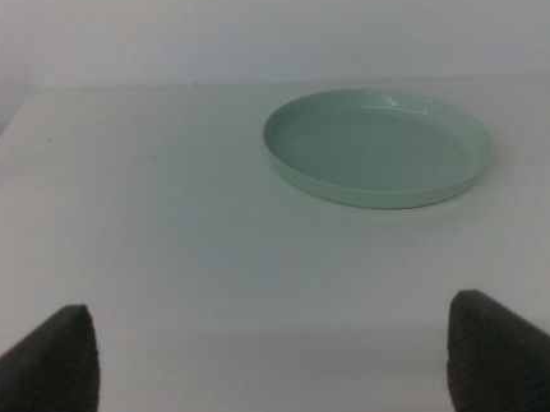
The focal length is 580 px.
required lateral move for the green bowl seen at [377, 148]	right
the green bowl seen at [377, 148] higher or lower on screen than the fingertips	higher
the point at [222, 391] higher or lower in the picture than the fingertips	lower
